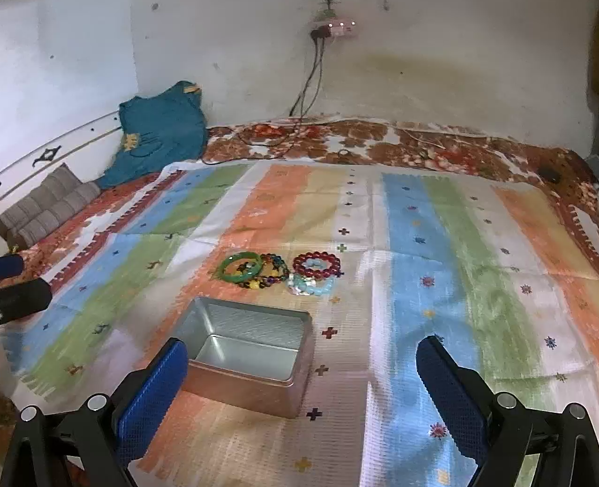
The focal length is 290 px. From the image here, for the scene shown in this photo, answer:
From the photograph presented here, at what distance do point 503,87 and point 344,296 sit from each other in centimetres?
105.3

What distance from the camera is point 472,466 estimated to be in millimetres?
180

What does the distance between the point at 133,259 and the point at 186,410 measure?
350 millimetres

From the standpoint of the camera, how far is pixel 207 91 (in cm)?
111.8

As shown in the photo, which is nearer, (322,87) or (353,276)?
(353,276)

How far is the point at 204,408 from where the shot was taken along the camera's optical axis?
0.260 metres

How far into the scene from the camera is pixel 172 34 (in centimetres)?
98.7

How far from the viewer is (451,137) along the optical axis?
89.1 centimetres

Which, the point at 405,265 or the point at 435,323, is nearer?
the point at 435,323

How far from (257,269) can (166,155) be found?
729 mm

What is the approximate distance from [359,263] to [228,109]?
1017 millimetres

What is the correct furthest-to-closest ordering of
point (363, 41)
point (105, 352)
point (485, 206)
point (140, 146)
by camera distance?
point (140, 146)
point (363, 41)
point (485, 206)
point (105, 352)

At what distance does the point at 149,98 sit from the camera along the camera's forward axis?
3.604ft

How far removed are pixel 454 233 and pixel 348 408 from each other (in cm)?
41.5

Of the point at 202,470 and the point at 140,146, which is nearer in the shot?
the point at 202,470

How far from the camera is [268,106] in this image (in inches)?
43.31

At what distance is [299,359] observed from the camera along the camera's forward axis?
251 millimetres

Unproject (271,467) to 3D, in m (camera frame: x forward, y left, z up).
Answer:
(0.202, 0.027, -0.200)

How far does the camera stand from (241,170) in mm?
817

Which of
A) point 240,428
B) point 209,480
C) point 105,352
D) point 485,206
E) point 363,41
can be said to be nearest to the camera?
point 209,480

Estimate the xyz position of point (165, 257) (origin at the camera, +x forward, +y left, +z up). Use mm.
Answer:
(497, 250, -23)

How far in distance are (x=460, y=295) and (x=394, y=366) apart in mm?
172

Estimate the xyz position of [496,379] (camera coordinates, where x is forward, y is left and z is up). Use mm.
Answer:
(255, -235, -158)
